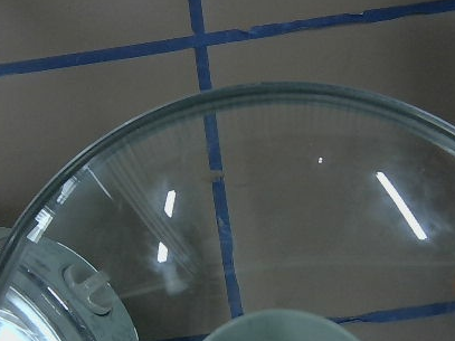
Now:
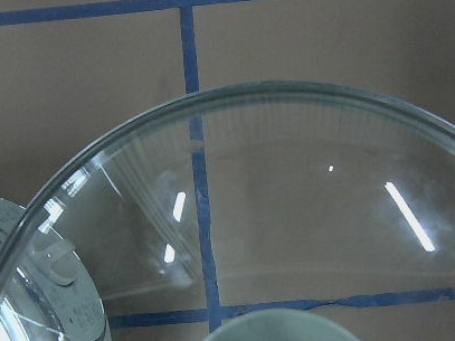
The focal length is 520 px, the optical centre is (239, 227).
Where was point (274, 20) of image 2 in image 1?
[284, 55]
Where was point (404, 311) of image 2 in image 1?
[423, 324]
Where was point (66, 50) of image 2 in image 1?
[89, 93]
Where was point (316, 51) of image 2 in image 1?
[325, 82]
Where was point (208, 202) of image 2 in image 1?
[230, 229]
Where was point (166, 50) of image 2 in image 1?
[183, 88]
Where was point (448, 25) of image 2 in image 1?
[448, 51]
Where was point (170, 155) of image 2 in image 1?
[192, 186]
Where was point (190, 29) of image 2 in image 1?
[205, 67]
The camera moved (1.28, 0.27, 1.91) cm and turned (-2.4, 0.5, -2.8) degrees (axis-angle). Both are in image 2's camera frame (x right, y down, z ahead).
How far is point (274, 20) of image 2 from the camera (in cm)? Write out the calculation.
In image 1: (284, 55)
Lens distortion: small
With the camera's turn undone = (284, 55) rotated by (2.4, -0.5, 2.8) degrees = (289, 33)
Disparity in x = 289 - 274 = 15 px
Pixels from centre = 289 - 239 = 50 px
Depth = (focal length · move right - pixels from centre · move ahead) / disparity = (520 · 1.28 - 50 · 1.91) / 15 = (665.6 - 95.5) / 15 = 570.1 / 15 = 38.0 cm
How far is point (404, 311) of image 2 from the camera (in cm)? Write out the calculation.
In image 1: (423, 324)
Lens distortion: small
With the camera's turn undone = (423, 324) rotated by (2.4, -0.5, 2.8) degrees = (412, 310)
Disparity in x = 412 - 404 = 8 px, too small to triangulate
Depth ≈ 39.8 cm
